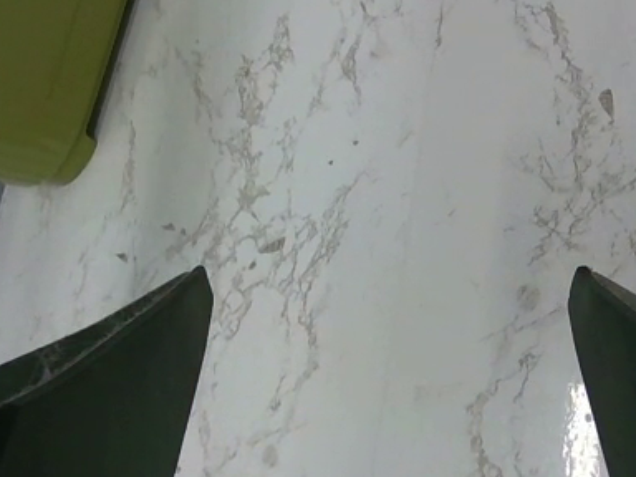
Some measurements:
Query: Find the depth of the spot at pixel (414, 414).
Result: 347 mm
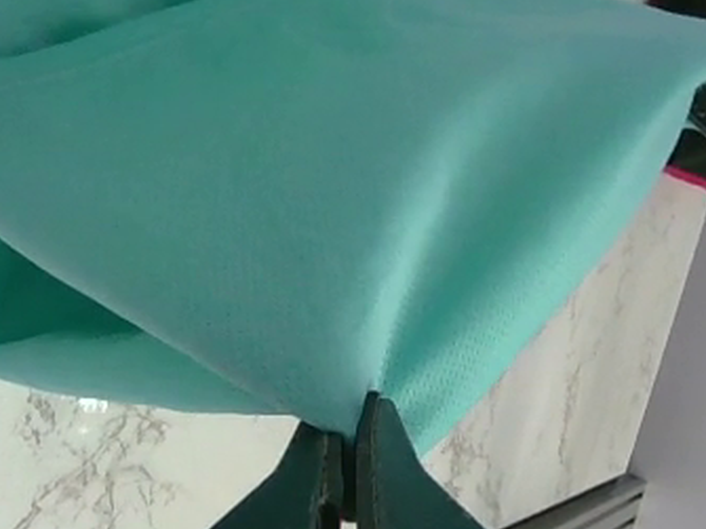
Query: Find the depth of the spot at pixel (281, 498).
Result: 92 mm
